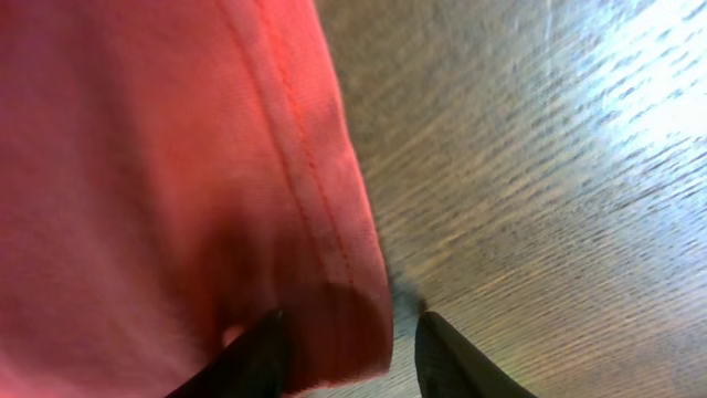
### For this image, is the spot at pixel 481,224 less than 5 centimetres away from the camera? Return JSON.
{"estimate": false}

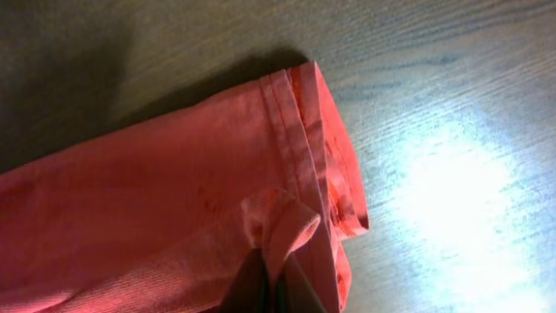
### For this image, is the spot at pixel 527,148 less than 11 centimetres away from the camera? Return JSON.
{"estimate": false}

